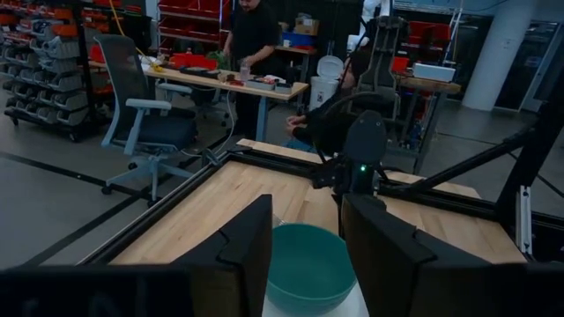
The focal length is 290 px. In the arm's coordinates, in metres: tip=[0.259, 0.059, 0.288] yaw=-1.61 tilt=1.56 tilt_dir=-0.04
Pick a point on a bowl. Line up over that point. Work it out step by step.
Bowl: at (308, 269)
Spot straight below the gripper: below the image
Error right in the image ≈ 0.065 m
Error up in the image ≈ 0.272 m
Image right, in the arm's axes = (cos(yaw), sin(yaw)) = (cos(-1.61), sin(-1.61)) = (-0.039, -0.999)
Image up, in the arm's axes = (-sin(yaw), cos(yaw)) = (0.999, -0.039)
Move = error right × image right + error up × image up = 0.065 × (-0.039, -0.999) + 0.272 × (0.999, -0.039) = (0.269, -0.076) m
Target = tip + move = (0.259, 0.059) + (0.269, -0.076) = (0.528, -0.017) m
Distance to move = √(0.269² + (-0.076)²) = 0.280 m
Lined up before moving (within 0.02 m)? 0.280 ≥ 0.02, so no
